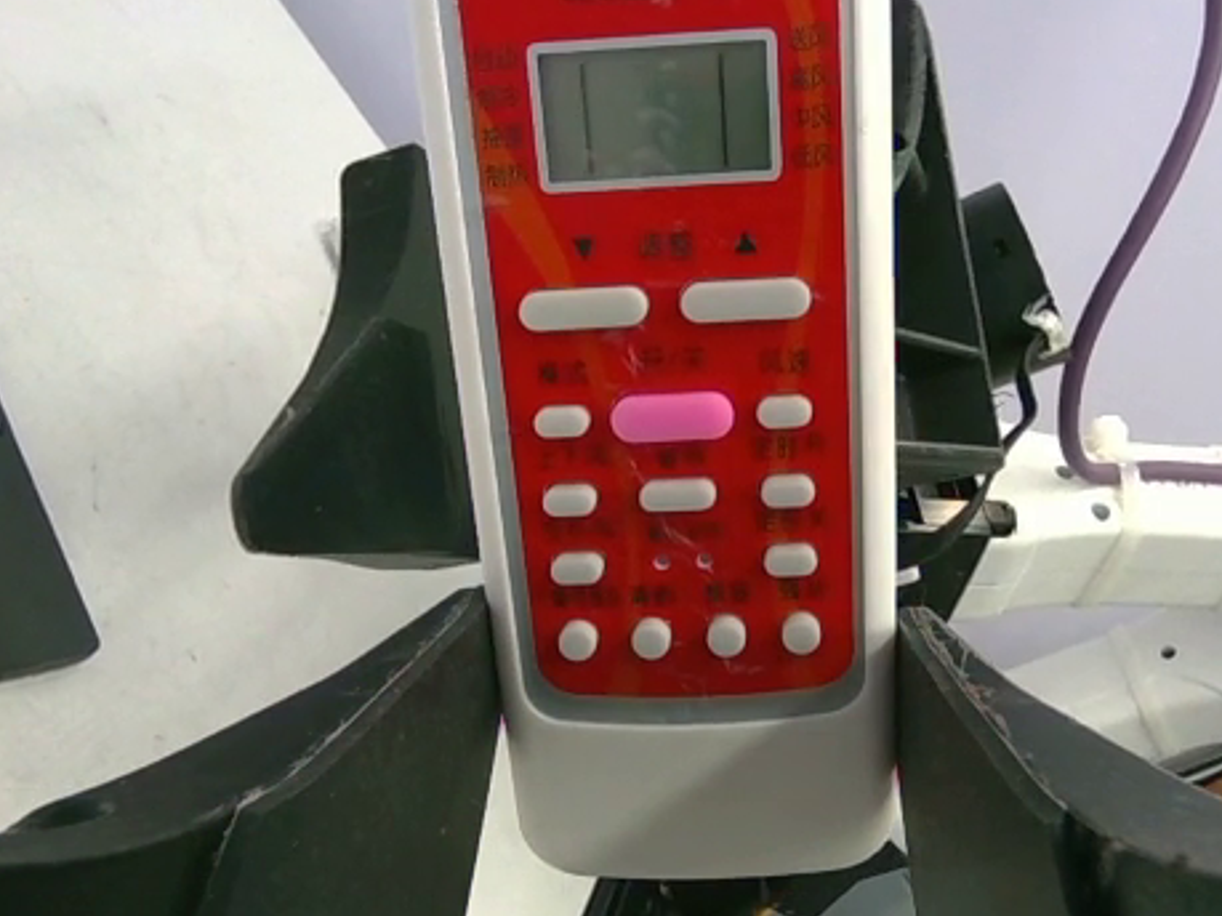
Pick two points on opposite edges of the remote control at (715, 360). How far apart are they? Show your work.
True size ≈ 5.1 cm
Edges: (457, 366), (893, 357)
Size in the image = √((893 - 457)² + (366 - 357)²) = 436 px
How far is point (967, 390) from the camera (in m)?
0.21
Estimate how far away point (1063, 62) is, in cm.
66.1
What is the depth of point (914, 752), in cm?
12.5
